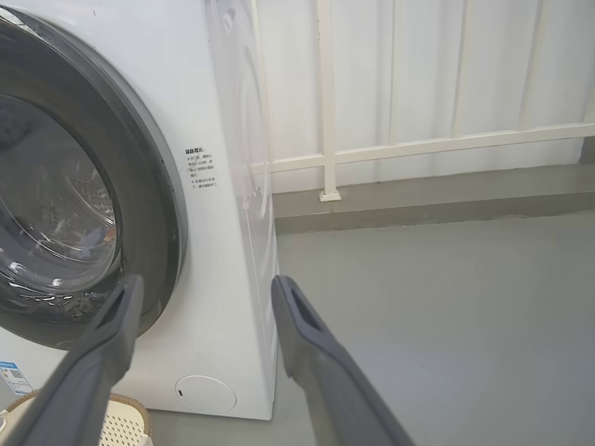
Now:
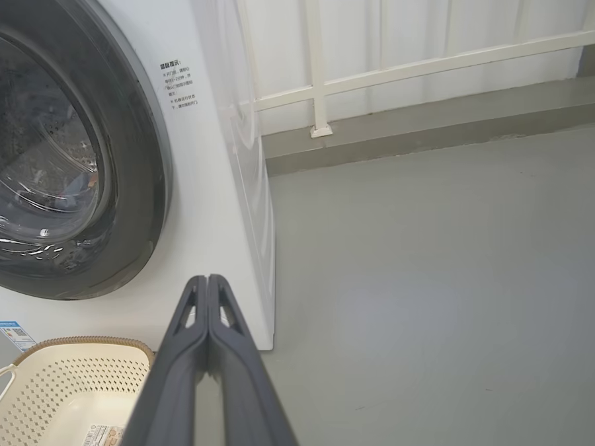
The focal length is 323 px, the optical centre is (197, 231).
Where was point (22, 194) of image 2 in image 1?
[43, 243]
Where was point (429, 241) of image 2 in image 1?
[433, 318]
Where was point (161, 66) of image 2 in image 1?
[186, 151]
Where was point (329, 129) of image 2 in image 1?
[338, 195]
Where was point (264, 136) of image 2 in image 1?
[275, 194]
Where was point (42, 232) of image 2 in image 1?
[55, 282]
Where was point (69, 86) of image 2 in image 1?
[100, 160]
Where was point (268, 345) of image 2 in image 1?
[267, 414]
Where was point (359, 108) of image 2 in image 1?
[367, 177]
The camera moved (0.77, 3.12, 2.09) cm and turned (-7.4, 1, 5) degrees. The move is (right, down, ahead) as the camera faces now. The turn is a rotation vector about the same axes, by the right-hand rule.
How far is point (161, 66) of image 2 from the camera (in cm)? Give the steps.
Same point in image 1: (186, 151)
Lens distortion: small
Without the rotation = (186, 151) rotated by (7.4, -1, -5) degrees = (171, 107)
Shift in y = 107 - 66 = 41 px
Pixels from centre = 107 - 231 = -124 px
Depth = (focal length × move down - pixels from centre × move ahead) / shift = (323 × 3.12 - (-124) × 2.09) / 41 = (1007.76 - (-259.16)) / 41 = 1266.92 / 41 = 30.9 cm
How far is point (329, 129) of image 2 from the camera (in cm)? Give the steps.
Same point in image 1: (338, 195)
Lens distortion: small
Without the rotation = (338, 195) rotated by (7.4, -1, -5) degrees = (329, 140)
Shift in y = 140 - 129 = 11 px
Pixels from centre = 140 - 231 = -91 px
Depth = (focal length × move down - pixels from centre × move ahead) / shift = (323 × 3.12 - (-91) × 2.09) / 11 = (1007.76 - (-190.19)) / 11 = 1197.95 / 11 = 108.9 cm
